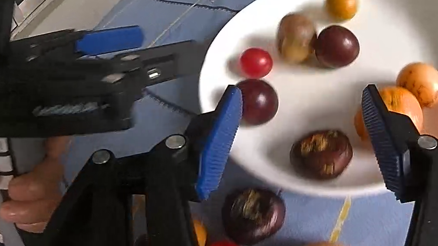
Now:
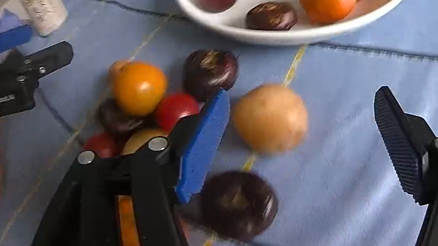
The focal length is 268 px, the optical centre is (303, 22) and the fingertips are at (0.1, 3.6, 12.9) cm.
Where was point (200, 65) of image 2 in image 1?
[242, 213]
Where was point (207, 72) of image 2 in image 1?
[251, 221]
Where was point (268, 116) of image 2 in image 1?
out of view
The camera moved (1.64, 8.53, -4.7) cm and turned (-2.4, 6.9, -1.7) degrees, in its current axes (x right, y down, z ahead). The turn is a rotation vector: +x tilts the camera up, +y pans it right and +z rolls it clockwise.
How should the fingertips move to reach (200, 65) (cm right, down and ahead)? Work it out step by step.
Match in image 1: (242, 213)
Lens distortion: too large to triangulate
Estimated depth ~ 18.8 cm
Right of the camera ~ -7.7 cm
Down from the camera ~ 3.2 cm
Offset = (right, down, depth) - fingertips = (-7.7, 3.2, 18.8) - (0.1, 3.6, 12.9) = (-7.8, -0.4, 5.9) cm
Would the fingertips close on that exact spot? no
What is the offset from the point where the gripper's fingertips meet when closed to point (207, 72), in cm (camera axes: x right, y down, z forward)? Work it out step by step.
Match in image 1: (251, 221)
Lens distortion: too large to triangulate
Estimated depth ~ 18.3 cm
Right of the camera ~ -7.0 cm
Down from the camera ~ 3.6 cm
Offset = (right, down, depth) - fingertips = (-7.0, 3.6, 18.3) - (0.1, 3.6, 12.9) = (-7.1, 0.0, 5.4) cm
Would the fingertips close on that exact spot? no
